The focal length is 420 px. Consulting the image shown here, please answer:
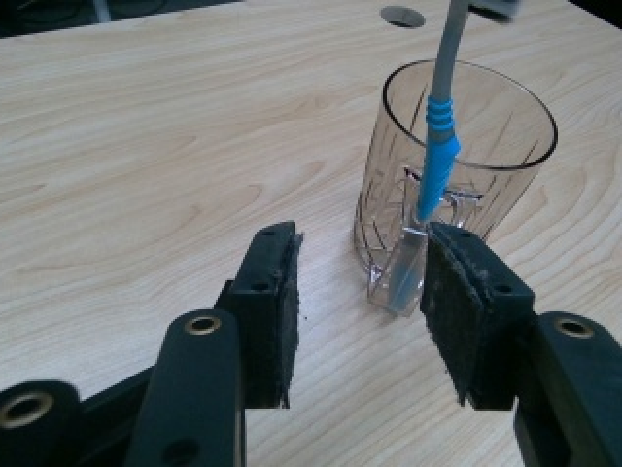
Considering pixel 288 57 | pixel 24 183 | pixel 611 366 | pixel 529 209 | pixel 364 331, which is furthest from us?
pixel 288 57

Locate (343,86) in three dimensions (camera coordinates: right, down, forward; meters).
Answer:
(0.027, -0.124, 0.357)

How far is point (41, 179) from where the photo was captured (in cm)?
26.0

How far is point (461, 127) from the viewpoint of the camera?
0.746 ft

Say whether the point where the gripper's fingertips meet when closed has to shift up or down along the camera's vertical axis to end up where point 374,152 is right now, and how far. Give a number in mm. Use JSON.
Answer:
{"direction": "up", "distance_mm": 40}

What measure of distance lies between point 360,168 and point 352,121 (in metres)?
0.051

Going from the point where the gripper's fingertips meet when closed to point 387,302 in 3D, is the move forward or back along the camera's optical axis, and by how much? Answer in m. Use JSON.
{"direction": "forward", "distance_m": 0.100}

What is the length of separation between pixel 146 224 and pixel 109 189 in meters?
0.038

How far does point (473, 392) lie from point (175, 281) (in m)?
0.182

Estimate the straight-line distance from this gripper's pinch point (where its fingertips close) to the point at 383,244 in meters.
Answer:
0.104

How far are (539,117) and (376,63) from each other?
225mm

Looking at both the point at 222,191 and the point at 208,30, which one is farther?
the point at 208,30

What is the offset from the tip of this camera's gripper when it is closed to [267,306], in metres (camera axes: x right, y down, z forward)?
(-0.020, 0.011, -0.036)

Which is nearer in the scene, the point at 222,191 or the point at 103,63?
the point at 222,191

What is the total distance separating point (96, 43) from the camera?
0.355m

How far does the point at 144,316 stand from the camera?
21.5cm

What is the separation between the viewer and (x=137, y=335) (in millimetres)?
208

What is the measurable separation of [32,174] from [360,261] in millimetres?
209

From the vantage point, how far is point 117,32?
0.369 metres

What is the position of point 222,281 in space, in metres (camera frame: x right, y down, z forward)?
(-0.048, 0.026, 0.231)

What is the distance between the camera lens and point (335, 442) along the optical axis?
0.187 m

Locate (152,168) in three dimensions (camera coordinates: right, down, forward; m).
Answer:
(-0.103, -0.042, 0.277)

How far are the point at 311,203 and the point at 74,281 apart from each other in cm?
14.1

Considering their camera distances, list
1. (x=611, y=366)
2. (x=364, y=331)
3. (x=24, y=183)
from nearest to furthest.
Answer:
(x=611, y=366) → (x=364, y=331) → (x=24, y=183)

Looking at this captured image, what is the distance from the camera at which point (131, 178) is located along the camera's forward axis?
0.269 meters

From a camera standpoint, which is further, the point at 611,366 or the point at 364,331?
the point at 364,331

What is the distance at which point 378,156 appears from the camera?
0.630 ft
